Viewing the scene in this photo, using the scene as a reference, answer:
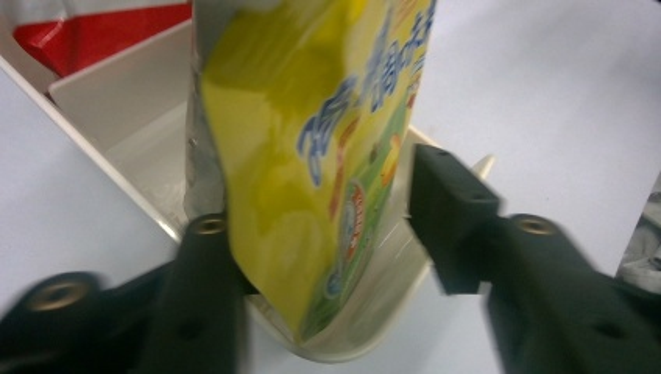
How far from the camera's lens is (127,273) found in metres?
0.189

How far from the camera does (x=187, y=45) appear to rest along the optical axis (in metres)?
0.217

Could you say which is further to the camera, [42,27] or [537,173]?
[537,173]

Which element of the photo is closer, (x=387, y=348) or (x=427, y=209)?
(x=427, y=209)

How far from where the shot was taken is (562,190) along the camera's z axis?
267 mm

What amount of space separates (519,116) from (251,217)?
0.308 metres

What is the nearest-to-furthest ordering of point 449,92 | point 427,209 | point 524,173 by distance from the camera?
point 427,209
point 524,173
point 449,92

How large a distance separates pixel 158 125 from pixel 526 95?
31.7cm

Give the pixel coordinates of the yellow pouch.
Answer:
[312,156]

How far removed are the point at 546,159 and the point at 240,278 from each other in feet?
0.965

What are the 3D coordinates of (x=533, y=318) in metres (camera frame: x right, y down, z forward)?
(0.034, 0.022, 0.057)

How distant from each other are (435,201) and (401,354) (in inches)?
5.34

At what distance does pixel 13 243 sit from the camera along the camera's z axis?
189mm

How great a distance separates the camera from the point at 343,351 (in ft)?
0.339

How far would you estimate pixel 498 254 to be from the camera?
73 mm

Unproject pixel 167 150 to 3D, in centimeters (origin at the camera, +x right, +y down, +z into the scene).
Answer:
(-11.0, -2.5, 22.7)

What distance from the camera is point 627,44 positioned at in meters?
0.388

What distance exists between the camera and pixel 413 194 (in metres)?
0.102
